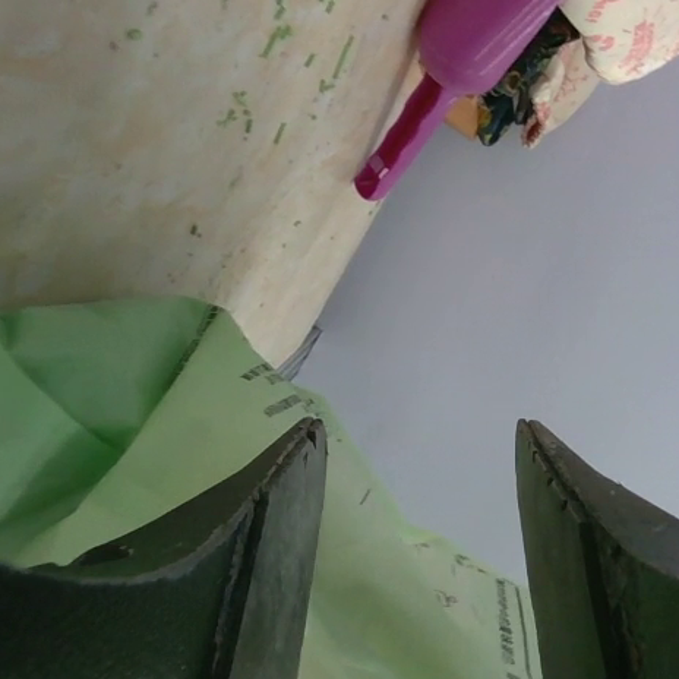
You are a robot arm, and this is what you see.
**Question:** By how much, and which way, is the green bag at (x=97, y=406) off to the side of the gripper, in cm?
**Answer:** left: 8.1 centimetres

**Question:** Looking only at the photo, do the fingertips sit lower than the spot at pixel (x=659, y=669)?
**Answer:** no

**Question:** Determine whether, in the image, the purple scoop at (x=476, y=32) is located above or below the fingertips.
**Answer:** above

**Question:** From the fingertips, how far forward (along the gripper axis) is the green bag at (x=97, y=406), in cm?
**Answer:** 1.0 centimetres

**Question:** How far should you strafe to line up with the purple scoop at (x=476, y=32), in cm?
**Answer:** right: 3.2 centimetres

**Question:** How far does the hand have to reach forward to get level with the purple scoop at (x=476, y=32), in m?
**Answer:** 0.293 metres

